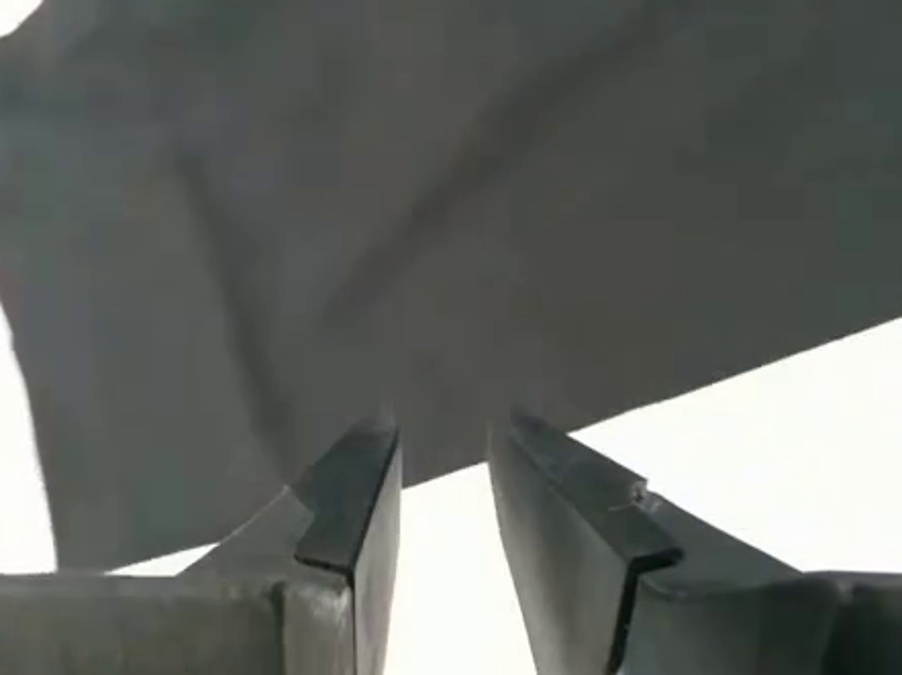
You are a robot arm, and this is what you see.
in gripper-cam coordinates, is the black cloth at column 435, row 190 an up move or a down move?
up
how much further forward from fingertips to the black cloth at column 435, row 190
10.9 cm
